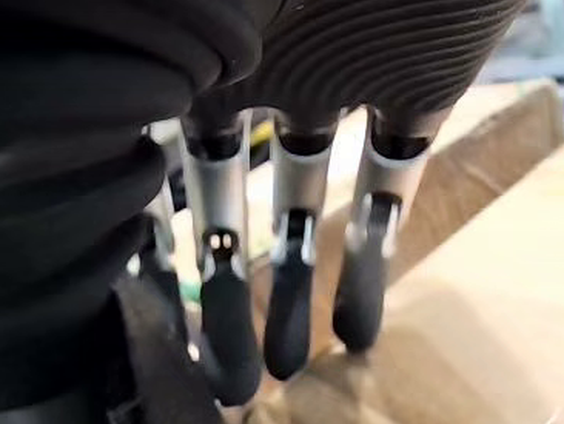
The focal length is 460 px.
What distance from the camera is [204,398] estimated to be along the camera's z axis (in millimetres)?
73

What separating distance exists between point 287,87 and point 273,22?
0.018 m

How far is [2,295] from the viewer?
0.058 metres

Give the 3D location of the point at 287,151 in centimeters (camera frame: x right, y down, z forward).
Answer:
(0.1, -1.4, 11.9)

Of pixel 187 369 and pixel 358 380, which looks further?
pixel 358 380

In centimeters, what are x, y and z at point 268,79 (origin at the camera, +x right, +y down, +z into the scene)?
(-0.3, -2.3, 8.8)

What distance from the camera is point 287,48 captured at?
0.265 ft

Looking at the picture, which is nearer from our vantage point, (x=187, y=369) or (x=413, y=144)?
(x=187, y=369)

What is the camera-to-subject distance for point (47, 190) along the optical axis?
0.182 feet

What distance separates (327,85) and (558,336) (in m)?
0.072

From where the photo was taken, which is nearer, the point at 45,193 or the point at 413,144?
the point at 45,193

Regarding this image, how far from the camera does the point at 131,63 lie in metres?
0.057

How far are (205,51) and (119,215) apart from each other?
25mm

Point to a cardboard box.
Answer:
(518, 407)

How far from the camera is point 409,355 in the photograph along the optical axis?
111 mm

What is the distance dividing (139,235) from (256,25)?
0.115 ft

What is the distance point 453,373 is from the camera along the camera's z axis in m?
0.102

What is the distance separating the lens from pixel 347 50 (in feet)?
0.267
